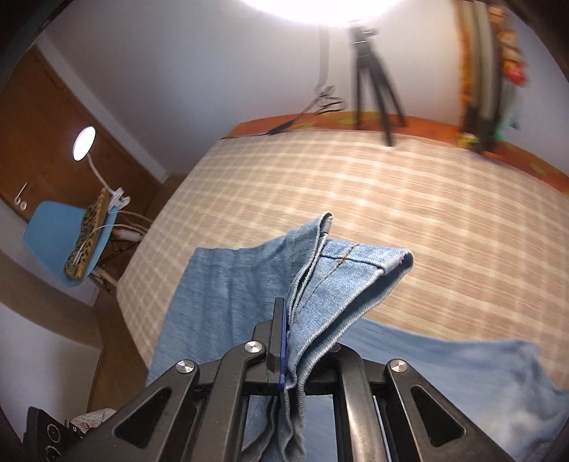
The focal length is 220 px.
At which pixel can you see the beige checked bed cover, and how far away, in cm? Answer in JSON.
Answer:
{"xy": [356, 192], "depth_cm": 28.9}

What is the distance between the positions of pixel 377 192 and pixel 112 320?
1.72m

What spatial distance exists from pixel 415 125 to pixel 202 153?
0.83m

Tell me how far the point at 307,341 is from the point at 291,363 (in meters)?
0.01

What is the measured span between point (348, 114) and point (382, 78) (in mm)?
142

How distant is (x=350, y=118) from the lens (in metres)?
0.38

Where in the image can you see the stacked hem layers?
[341, 274]

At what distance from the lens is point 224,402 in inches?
1.95

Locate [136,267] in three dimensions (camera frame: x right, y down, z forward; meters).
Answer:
(-0.358, 0.059, 0.444)

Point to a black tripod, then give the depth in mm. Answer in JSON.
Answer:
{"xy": [373, 71], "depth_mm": 233}

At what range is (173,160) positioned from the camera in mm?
1130

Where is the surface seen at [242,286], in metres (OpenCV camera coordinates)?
(-0.055, 0.056, 0.277)

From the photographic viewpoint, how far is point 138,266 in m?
0.44

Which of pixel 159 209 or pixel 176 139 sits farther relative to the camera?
pixel 159 209

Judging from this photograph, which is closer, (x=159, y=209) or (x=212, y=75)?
(x=212, y=75)

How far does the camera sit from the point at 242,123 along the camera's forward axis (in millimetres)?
570

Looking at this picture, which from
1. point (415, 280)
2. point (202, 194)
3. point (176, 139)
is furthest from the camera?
point (176, 139)

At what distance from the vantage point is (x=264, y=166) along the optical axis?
0.41 metres

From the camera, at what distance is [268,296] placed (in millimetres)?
250

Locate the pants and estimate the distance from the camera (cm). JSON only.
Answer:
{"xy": [445, 384], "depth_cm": 12.8}

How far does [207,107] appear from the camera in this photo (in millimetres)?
552

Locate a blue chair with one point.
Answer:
[57,231]
